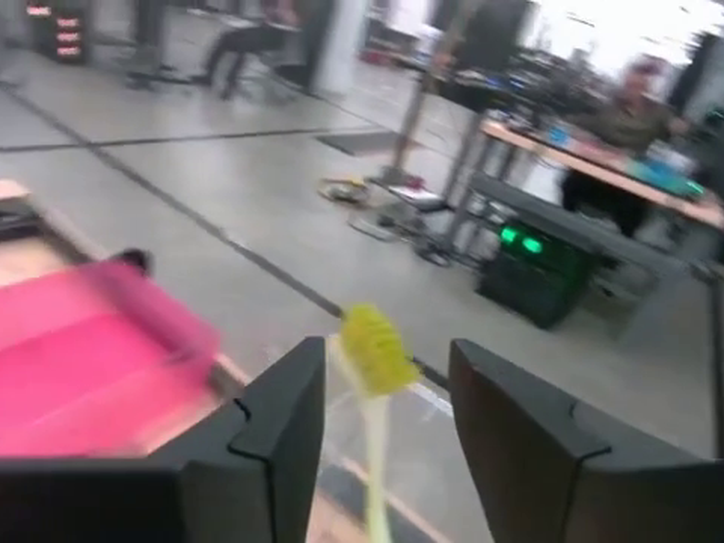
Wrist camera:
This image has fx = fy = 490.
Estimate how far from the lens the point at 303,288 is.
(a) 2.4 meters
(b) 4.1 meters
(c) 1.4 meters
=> (a)
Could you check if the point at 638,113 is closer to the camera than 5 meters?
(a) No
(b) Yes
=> (b)
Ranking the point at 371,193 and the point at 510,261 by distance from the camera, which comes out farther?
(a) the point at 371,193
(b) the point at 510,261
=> (a)
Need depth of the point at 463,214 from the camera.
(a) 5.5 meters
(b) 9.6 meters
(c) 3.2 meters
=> (c)
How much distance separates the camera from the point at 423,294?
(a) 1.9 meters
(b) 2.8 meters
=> (b)
